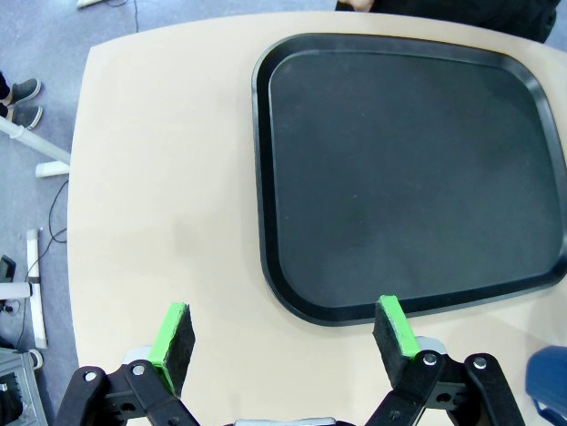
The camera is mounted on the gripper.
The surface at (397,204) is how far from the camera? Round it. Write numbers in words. twenty-seven centimetres
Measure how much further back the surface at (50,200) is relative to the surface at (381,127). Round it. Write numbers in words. eighty-four centimetres
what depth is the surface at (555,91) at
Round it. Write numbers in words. thirty-one centimetres
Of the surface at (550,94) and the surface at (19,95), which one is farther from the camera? the surface at (19,95)
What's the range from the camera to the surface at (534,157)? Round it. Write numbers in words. twenty-nine centimetres
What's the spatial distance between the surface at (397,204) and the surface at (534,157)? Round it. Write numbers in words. nineteen centimetres
